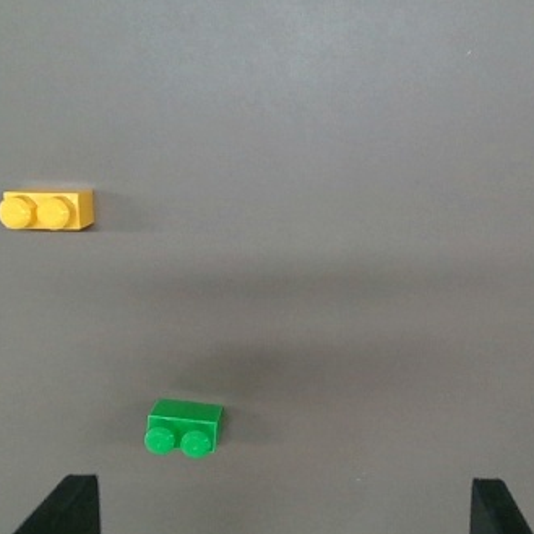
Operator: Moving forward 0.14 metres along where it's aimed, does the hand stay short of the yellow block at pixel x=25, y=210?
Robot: yep
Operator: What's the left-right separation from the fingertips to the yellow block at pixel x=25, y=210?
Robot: 9.4 inches left, approximately.
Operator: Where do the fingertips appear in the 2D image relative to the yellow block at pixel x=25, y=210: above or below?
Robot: The fingertips appear below the yellow block at pixel x=25, y=210 in the 2D image.
